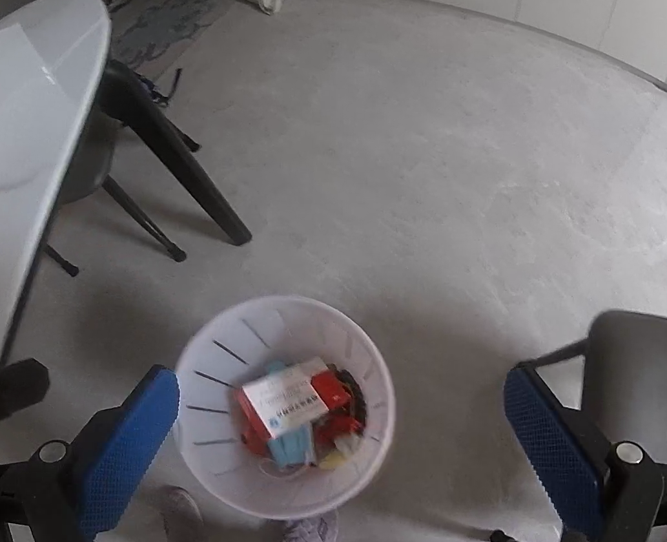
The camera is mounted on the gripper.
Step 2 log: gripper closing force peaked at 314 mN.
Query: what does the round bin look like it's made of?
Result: White plastic
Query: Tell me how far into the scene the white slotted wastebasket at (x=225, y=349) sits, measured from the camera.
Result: about 499 millimeters
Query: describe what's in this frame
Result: A gripper with blue pads is above a white slotted bin holding a red and white box and other items, on a grey floor with a table and dark chairs nearby.
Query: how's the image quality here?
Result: Dim and slightly soft
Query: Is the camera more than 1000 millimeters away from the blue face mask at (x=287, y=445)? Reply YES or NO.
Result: NO
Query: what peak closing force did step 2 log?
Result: Step 2 logged a peak closing force of 314 mN.
